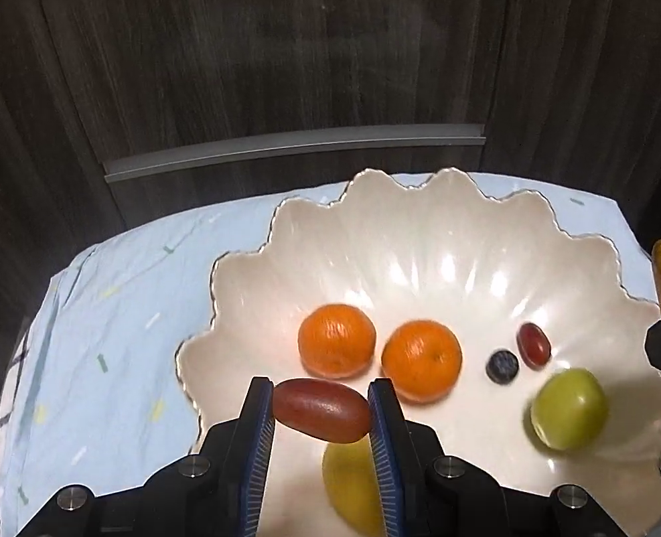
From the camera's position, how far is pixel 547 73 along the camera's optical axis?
486mm

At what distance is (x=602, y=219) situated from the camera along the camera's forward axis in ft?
1.074

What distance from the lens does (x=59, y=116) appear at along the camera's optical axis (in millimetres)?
456

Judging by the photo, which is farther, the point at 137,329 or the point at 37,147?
the point at 37,147

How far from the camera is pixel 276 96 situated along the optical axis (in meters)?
0.498

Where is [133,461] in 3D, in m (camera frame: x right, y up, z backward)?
(-0.119, -0.116, -0.209)

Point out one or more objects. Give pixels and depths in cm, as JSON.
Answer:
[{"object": "oblong red tomato", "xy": [321, 410], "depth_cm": 10.7}, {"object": "blueberry", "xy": [501, 366], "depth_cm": 23.4}, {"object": "green fruit", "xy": [570, 410], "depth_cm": 18.3}, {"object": "white scalloped bowl", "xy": [459, 246], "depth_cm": 28.1}, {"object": "yellow lemon", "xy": [349, 484], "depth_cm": 16.3}, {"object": "dark red grape", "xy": [534, 344], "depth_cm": 24.0}]

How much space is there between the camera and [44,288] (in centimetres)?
70.2

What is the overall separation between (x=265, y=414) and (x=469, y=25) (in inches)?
20.51

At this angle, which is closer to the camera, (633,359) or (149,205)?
(633,359)

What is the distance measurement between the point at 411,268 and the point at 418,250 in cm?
1.3

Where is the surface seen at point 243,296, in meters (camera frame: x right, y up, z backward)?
(-0.050, -0.016, -0.235)

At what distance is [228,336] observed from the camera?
8.62 inches

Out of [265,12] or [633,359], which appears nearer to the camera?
[633,359]

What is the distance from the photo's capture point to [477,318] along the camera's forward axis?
27.0 cm

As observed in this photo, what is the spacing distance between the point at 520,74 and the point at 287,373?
51.2cm

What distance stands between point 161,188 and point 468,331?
1.621ft

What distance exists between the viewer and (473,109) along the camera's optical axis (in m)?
0.533
